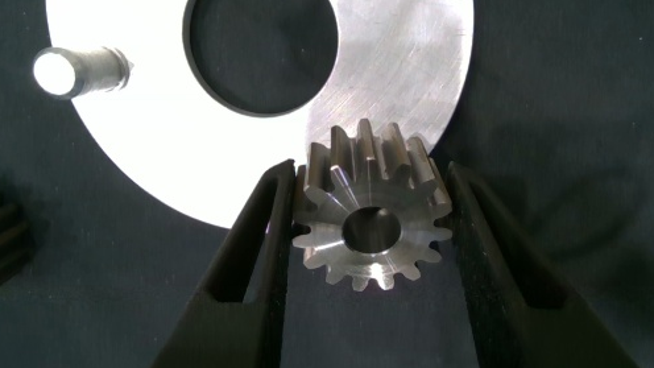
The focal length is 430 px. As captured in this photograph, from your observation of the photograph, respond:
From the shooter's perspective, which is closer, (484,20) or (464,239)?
(464,239)

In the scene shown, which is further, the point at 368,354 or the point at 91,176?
the point at 368,354

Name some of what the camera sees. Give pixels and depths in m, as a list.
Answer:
- white carrier disc (400, 60): 0.137 m
- shiny silver planetary gear (371, 227): 0.117 m

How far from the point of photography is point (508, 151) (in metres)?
0.153

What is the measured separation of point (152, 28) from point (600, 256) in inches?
7.25

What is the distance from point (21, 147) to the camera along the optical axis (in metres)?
0.156

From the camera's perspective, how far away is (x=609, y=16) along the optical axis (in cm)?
13.8

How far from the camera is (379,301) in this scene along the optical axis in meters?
0.174

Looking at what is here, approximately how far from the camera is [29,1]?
0.459ft

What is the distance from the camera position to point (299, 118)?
0.144 metres

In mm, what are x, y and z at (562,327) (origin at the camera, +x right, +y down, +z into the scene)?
(40, 25, 72)

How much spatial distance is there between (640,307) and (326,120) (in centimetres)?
15.3

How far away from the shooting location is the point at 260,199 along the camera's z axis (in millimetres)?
104

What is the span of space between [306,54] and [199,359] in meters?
0.104

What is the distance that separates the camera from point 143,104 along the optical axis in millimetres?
144

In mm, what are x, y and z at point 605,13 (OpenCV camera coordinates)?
(91, -56, 138)

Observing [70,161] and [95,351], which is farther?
[95,351]

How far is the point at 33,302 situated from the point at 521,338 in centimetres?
19.0
